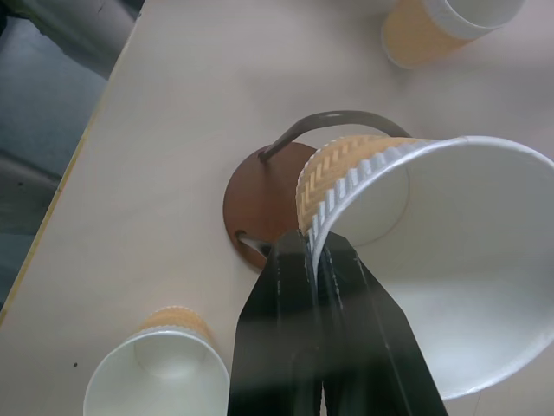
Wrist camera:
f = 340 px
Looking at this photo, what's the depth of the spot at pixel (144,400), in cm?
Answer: It's roughly 21.4 cm from the lens.
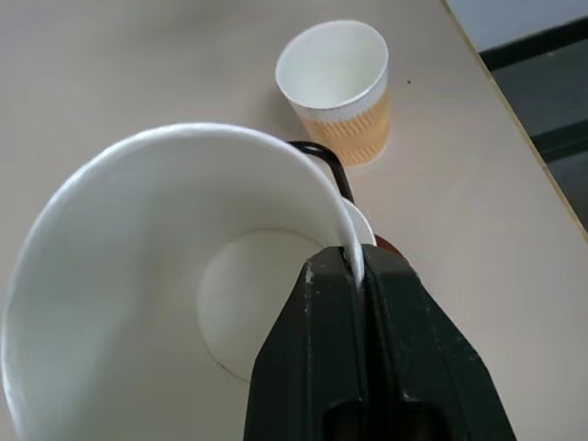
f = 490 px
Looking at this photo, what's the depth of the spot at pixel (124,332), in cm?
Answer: It's roughly 12.8 cm from the lens.
